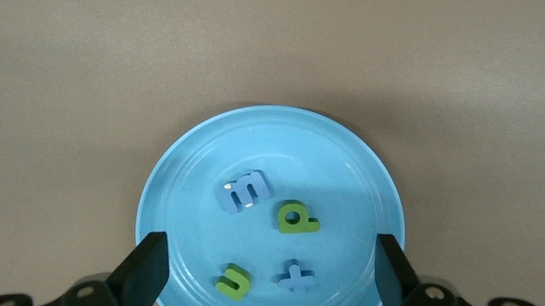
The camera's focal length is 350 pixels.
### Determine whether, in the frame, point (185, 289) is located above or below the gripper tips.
below

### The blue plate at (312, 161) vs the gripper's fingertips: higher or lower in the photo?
higher

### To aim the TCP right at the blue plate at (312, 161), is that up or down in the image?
up

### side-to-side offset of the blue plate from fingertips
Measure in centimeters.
2.5 right

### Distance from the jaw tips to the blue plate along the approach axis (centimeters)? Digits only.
11.5

